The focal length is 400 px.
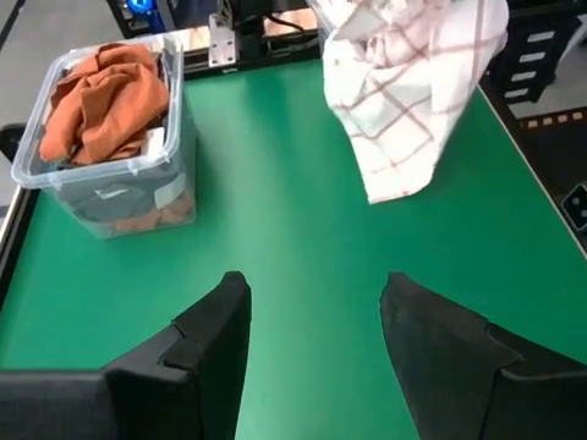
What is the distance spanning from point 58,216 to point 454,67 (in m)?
0.58

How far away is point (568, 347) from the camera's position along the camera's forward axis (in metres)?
0.41

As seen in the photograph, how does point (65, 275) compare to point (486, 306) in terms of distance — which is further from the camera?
point (65, 275)

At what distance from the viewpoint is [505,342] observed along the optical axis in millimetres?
67

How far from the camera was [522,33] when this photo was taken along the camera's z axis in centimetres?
76.8

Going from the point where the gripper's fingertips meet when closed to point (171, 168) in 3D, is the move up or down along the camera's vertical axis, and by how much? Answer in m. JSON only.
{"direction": "up", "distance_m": 0.082}

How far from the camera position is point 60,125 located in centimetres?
45.5

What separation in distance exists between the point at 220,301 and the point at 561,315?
473 millimetres

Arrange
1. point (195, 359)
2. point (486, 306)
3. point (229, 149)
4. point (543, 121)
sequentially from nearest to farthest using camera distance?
point (195, 359) → point (486, 306) → point (229, 149) → point (543, 121)

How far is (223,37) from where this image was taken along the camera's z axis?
31.27 inches

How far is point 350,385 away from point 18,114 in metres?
2.62

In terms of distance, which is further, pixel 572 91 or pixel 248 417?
pixel 572 91

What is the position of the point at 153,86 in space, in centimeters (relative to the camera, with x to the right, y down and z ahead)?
(-17.6, -16.7, 48.8)

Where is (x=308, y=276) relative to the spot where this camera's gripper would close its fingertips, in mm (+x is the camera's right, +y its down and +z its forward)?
(13, 50, 382)

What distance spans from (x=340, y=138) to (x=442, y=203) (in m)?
0.19

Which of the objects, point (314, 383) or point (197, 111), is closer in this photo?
point (314, 383)

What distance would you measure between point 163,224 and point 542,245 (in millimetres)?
485

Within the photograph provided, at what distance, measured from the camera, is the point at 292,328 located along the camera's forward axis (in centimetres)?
45.6

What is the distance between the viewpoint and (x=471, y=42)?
16.27 inches

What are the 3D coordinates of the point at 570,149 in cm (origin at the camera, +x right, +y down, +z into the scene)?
(113.2, -28.8, 165.7)

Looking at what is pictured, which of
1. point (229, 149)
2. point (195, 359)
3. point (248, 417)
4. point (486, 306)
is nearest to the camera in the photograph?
point (195, 359)

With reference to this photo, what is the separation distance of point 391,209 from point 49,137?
1.423ft

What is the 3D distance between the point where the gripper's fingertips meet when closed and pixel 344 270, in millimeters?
390

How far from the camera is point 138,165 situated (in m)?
0.42

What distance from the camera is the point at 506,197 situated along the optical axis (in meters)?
0.53

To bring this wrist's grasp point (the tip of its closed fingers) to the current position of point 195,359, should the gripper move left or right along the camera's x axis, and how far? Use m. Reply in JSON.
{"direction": "left", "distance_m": 0.021}

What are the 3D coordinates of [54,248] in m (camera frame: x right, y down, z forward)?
(-0.344, 0.041, 0.553)
